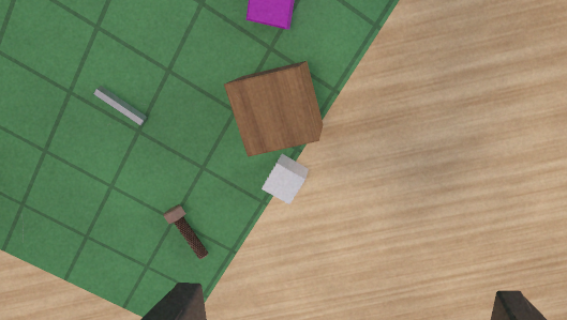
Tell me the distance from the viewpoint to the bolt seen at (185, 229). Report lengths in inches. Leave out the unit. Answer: 11
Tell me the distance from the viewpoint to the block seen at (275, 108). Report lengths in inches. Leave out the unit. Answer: 9
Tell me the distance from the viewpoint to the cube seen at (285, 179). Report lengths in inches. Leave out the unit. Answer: 10
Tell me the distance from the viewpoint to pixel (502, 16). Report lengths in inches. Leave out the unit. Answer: 9
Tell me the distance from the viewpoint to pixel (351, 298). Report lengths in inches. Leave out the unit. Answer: 12
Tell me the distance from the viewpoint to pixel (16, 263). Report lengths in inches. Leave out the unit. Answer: 13
